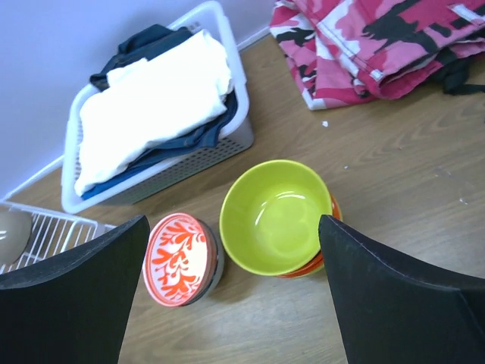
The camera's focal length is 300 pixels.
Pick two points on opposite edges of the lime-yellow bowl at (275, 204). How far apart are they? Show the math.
True size ≈ 11.2 cm
Opposite edges: (255, 273), (293, 161)
Size in the image = √((293 − 255)² + (273 − 161)²) = 118 px
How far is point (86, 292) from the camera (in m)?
0.091
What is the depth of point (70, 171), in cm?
50.3
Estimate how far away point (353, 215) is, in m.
0.359
